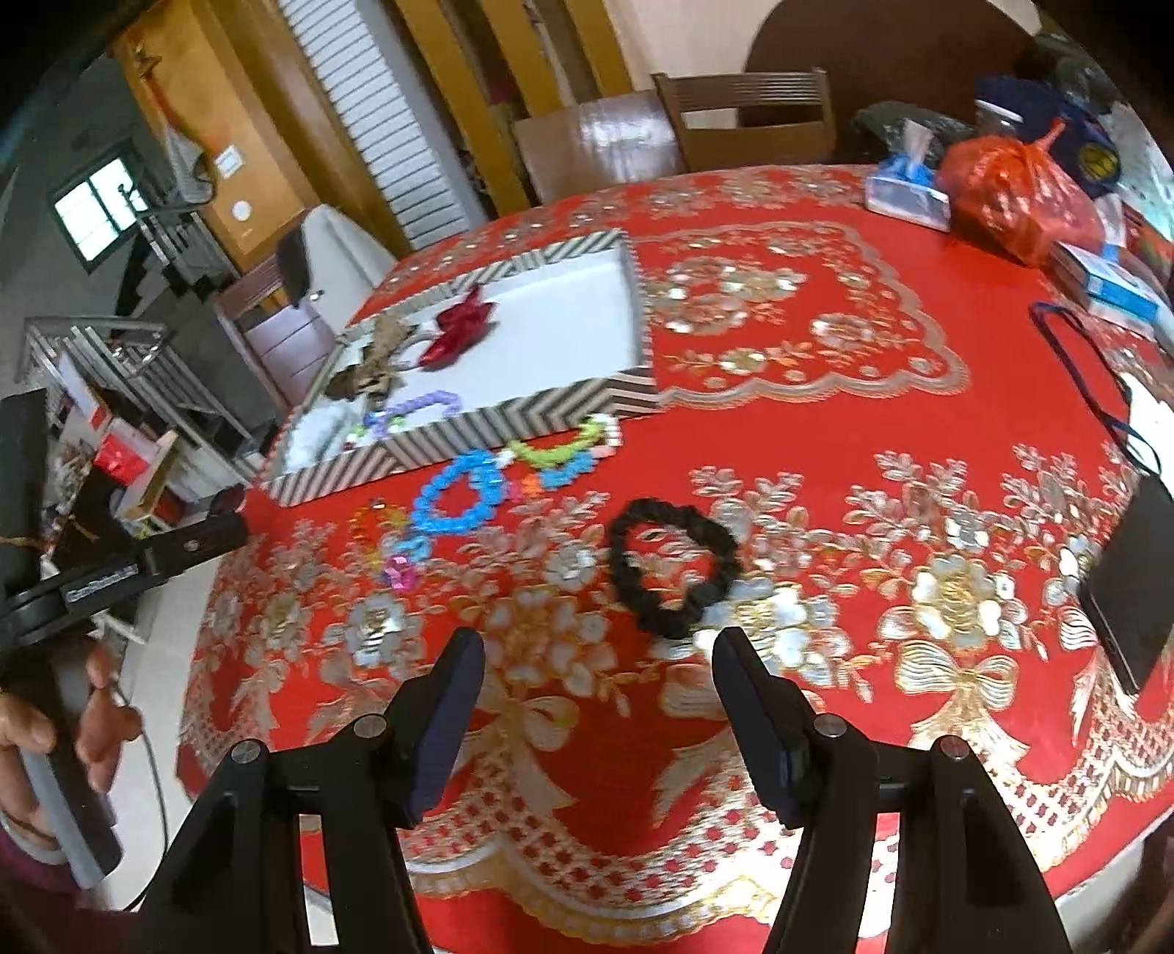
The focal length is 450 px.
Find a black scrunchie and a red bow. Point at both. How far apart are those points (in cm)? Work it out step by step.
Black scrunchie: at (658, 621), depth ≈ 19.4 cm
Red bow: at (462, 326), depth ≈ 36.0 cm
Gap in the image plane ≈ 25.8 cm
Depth gap = 36.0 − 19.4 = 16.6 cm
Total distance = √(gap in the image plane² + depth gap²) = √(25.8² + 16.6²) = 30.7 cm
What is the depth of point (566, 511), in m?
0.246
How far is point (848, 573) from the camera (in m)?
0.183
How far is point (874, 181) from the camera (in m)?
0.328
